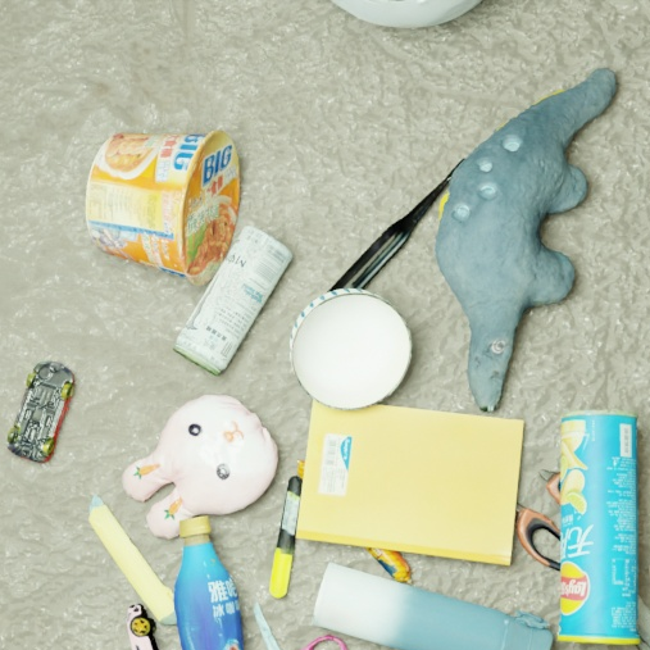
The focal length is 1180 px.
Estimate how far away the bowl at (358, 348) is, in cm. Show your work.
Edges: (289, 348), (412, 348)
Real size ≈ 12.0 cm
Size in the image = 412 - 289 = 123 px
Depth = focal length × real size / size in the image = 1180 × 12.0 / 123 = 115.1 cm
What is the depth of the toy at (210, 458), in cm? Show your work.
Edges: (129, 495), (258, 415)
Real size ≈ 15.2 cm
Size in the image = √((258 - 129)² + (495 - 415)²) = 152 px
Depth = focal length × real size / size in the image = 1180 × 15.2 / 152 = 118.0 cm
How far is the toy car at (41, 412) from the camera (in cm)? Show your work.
Edges: (58, 362), (25, 458)
Real size ≈ 10.7 cm
Size in the image = √((58 - 25)² + (458 - 362)²) = 102 px
Depth = focal length × real size / size in the image = 1180 × 10.7 / 102 = 123.8 cm
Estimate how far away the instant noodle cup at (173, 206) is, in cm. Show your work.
Edges: (85, 206), (239, 206)
Real size ≈ 15.3 cm
Size in the image = 239 - 85 = 154 px
Depth = focal length × real size / size in the image = 1180 × 15.3 / 154 = 117.2 cm
